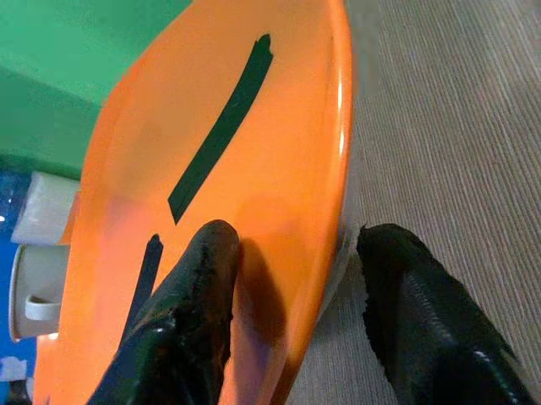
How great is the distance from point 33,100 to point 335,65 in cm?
40.3

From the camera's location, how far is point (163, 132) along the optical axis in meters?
0.17

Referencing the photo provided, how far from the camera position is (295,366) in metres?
0.07

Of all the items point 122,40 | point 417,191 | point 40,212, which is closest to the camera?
point 417,191

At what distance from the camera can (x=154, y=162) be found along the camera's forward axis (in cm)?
17.5

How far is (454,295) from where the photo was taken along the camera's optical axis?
0.07 metres

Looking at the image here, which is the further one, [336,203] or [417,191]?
[417,191]

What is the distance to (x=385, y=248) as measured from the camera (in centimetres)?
8.0

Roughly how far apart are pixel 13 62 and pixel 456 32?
0.36 m

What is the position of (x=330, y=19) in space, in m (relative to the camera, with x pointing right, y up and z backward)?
(0.015, 0.044, -0.082)

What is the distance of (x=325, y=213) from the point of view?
0.07 m

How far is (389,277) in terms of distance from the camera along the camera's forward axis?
0.247 feet

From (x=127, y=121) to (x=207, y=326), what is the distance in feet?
0.62

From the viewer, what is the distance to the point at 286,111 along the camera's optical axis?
104mm

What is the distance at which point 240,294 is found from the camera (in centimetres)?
9.6

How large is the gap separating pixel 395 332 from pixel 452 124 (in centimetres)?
9.6

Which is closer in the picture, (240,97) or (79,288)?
(240,97)

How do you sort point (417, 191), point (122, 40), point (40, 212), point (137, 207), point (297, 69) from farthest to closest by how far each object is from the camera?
point (40, 212), point (122, 40), point (137, 207), point (417, 191), point (297, 69)

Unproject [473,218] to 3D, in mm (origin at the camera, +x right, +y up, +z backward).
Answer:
(71, -6, -118)

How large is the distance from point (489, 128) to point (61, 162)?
52.5 cm

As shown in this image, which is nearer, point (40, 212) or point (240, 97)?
point (240, 97)

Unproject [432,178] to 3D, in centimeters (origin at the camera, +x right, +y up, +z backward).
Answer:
(6.4, 0.9, -13.4)
